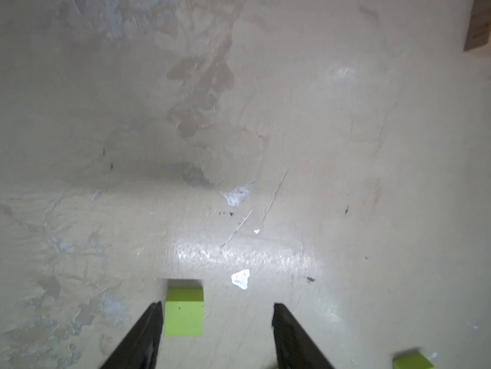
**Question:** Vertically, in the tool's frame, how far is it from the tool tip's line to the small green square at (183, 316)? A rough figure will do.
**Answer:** 8 cm down

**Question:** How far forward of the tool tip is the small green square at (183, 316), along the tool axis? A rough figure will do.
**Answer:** approx. 4 cm

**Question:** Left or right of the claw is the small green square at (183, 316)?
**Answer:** left

